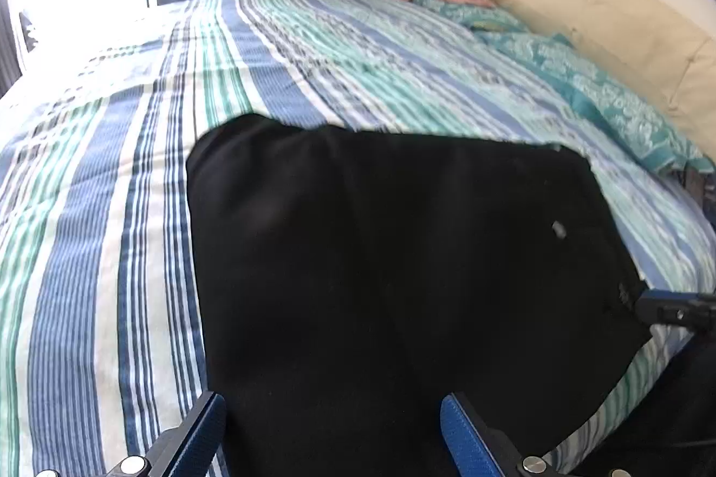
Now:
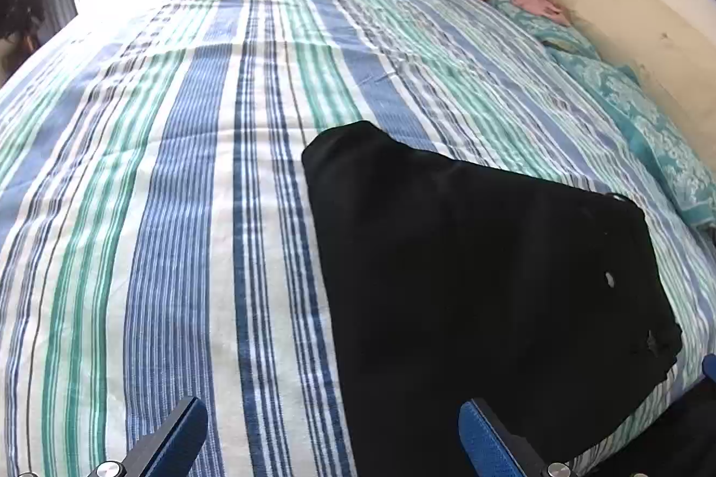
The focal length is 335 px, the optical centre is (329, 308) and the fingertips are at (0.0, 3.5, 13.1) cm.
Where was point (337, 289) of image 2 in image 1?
[209, 296]
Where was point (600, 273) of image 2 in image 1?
[546, 225]
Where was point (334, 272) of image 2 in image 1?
[207, 279]
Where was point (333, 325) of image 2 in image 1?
[204, 338]
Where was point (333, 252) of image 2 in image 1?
[206, 259]
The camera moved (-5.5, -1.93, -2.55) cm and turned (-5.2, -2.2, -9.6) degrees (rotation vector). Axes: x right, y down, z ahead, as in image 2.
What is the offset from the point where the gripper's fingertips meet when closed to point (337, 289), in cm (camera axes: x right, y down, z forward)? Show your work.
In image 1: (209, 296)
Lens distortion: small
Without the rotation = (209, 296) rotated by (5.2, 2.2, 9.6) degrees = (228, 247)
Disparity in x = 228 - 337 = -109 px
Pixels from centre = 228 - 329 = -101 px
Depth = (focal length * move right - pixels from centre * move ahead) / disparity = (335 * (-5.5) - (-101) * (-2.55)) / (-109) = (-1842.5 - 257.55) / (-109) = -2100.05 / (-109) = 19.3 cm
Right of the camera = (x - centre x) * depth / focal length = (337 - 329) * 19.3 / 335 = 0.5 cm
Down from the camera = (y - centre y) * depth / focal length = (289 - 308) * 19.3 / 335 = -1.1 cm
From the fingertips = (right, down, depth) - fingertips = (0.5, -1.1, 19.3) - (0.0, 3.5, 13.1) = (0.5, -4.6, 6.2) cm
Between the fingers? no
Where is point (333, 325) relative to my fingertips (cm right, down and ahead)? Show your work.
In image 1: (204, 338)
Lens distortion: small
Without the rotation = (204, 338) rotated by (5.2, 2.2, 9.6) degrees = (218, 288)
Disparity in x = 218 - 333 = -115 px
Pixels from centre = 218 - 329 = -111 px
Depth = (focal length * move right - pixels from centre * move ahead) / disparity = (335 * (-5.5) - (-111) * (-2.55)) / (-115) = (-1842.5 - 283.05) / (-115) = -2125.55 / (-115) = 18.5 cm
Right of the camera = (x - centre x) * depth / focal length = (333 - 329) * 18.5 / 335 = 0.2 cm
Down from the camera = (y - centre y) * depth / focal length = (325 - 308) * 18.5 / 335 = 0.9 cm
From the fingertips = (right, down, depth) - fingertips = (0.2, 0.9, 18.5) - (0.0, 3.5, 13.1) = (0.2, -2.6, 5.4) cm
Between the fingers? no
